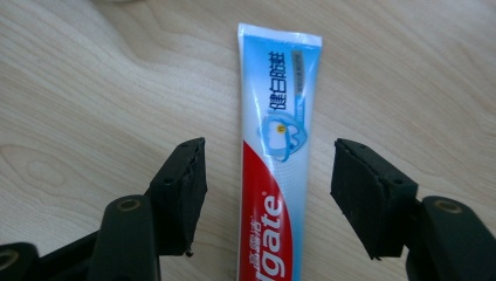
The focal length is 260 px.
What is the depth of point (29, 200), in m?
0.159
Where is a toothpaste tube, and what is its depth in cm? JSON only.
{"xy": [280, 54], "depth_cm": 16.7}
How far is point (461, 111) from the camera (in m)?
0.190
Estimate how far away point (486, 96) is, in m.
0.192
